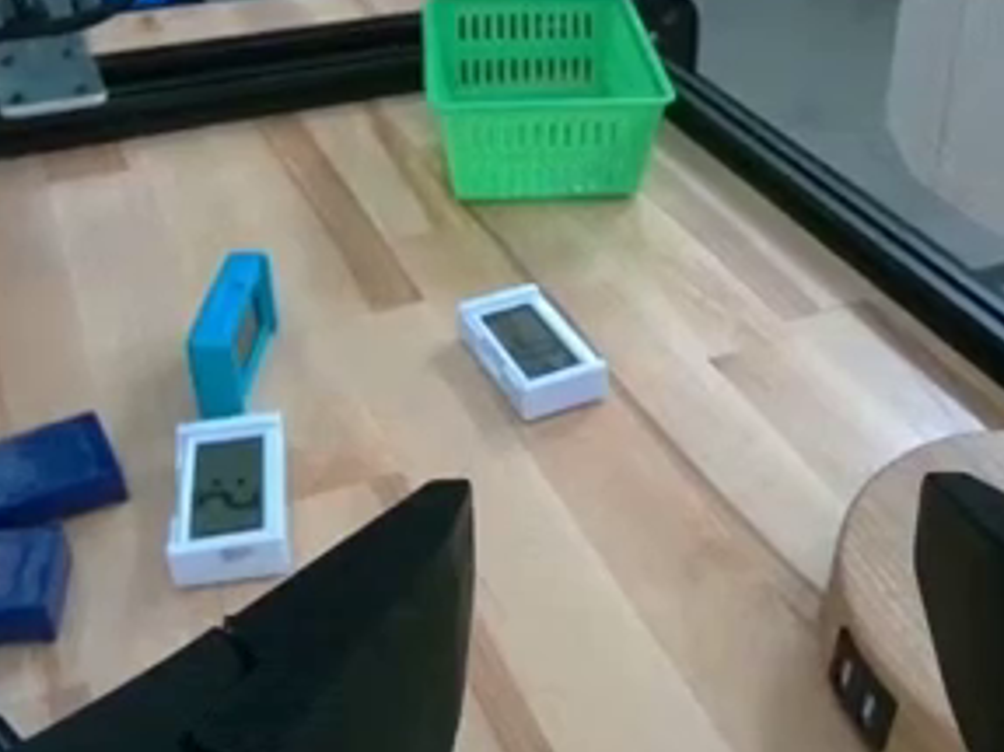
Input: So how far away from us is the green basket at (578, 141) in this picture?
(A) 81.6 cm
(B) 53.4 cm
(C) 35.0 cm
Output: B
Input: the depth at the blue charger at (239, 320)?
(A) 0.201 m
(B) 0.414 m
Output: B
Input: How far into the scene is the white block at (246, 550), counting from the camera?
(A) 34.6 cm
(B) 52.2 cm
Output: A
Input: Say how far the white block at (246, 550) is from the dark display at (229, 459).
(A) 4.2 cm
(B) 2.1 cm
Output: A
